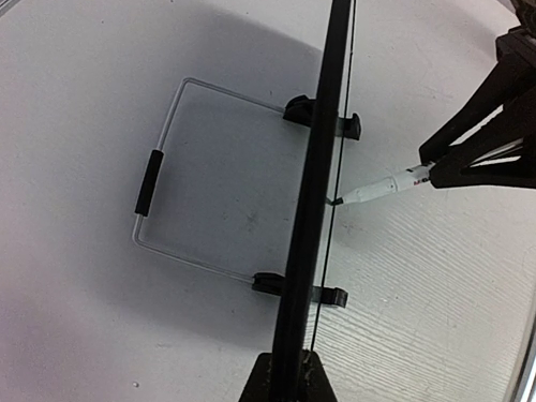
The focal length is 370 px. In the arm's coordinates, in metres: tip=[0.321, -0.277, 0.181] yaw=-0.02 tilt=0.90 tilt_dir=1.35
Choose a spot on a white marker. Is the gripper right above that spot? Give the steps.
White marker: pixel (415, 175)
Going straight down, the gripper lands at: (235, 345)
Gap right in the picture ≈ 0.076 m
Gap up in the picture ≈ 0.086 m
Picture right, in the arm's axes = (cos(yaw), sin(yaw)) = (cos(-0.02), sin(-0.02)) = (1.000, -0.020)
Picture up, in the arm's axes = (-sin(yaw), cos(yaw)) = (0.020, 1.000)
Move = gap right × picture right + gap up × picture up = 0.076 × (1.000, -0.020) + 0.086 × (0.020, 1.000) = (0.078, 0.084) m
New position = tip + move = (0.321, -0.277) + (0.078, 0.084) = (0.399, -0.193) m
Length of the move = √(0.078² + 0.084²) = 0.115 m
Lined up (within 0.02 m)? 0.115 ≥ 0.02, so no
